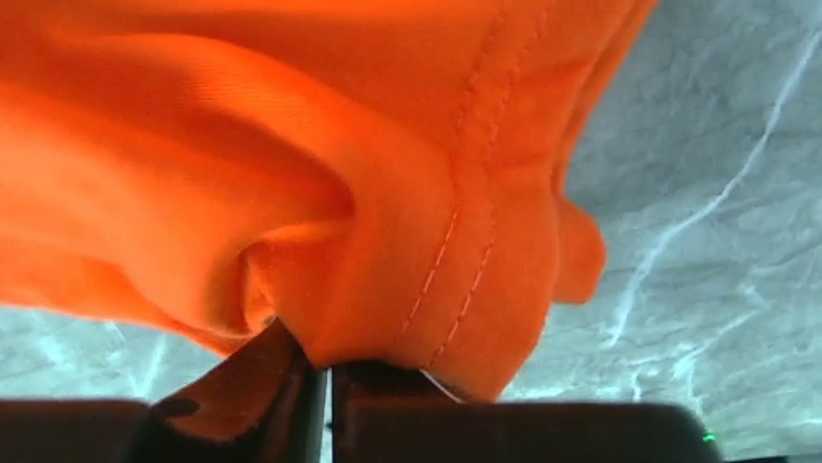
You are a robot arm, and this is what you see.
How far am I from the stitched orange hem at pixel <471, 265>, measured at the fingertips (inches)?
2.0
